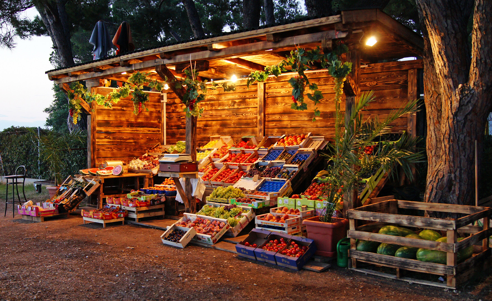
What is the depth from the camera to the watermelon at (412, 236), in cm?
457.8
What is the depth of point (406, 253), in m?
4.406
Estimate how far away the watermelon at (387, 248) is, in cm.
457.0
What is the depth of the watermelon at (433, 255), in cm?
419.9
